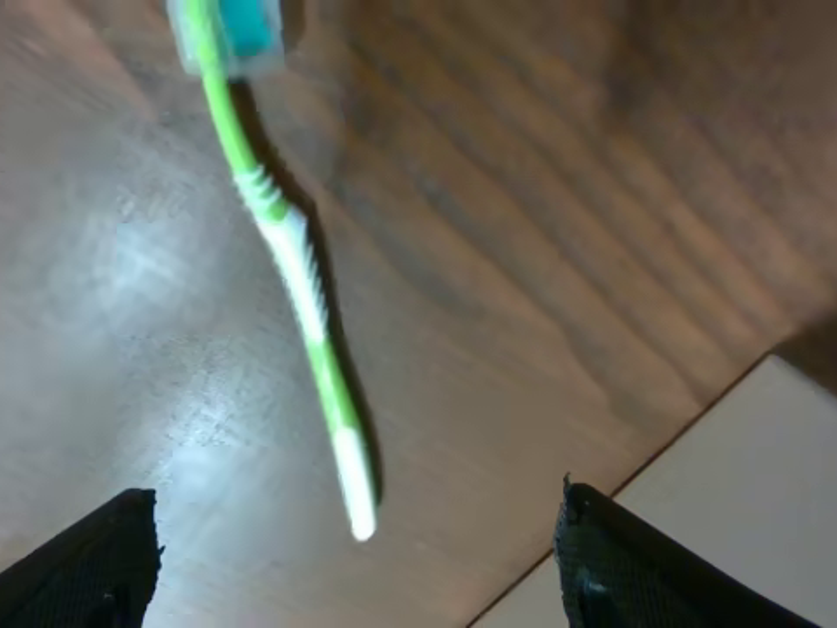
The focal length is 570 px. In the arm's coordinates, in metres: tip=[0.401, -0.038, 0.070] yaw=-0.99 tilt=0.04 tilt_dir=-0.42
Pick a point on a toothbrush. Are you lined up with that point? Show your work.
Toothbrush: at (279, 218)
Going straight down, the gripper lands at: (332, 315)
Gap right in the picture ≈ -0.015 m
Gap up in the picture ≈ 0.030 m
Picture right, in the arm's axes = (cos(yaw), sin(yaw)) = (cos(-0.99), sin(-0.99)) = (0.549, -0.836)
Picture up, in the arm's axes = (-sin(yaw), cos(yaw)) = (0.836, 0.549)
Move = gap right * picture right + gap up * picture up = -0.015 * (0.549, -0.836) + 0.030 * (0.836, 0.549) = (0.017, 0.029) m
New position = tip + move = (0.401, -0.038) + (0.017, 0.029) = (0.418, -0.009) m
Length of the move = sqrt(0.017^2 + 0.029^2) = 0.034 m
Lined up (within 0.02 m)? 0.034 >= 0.02, so no
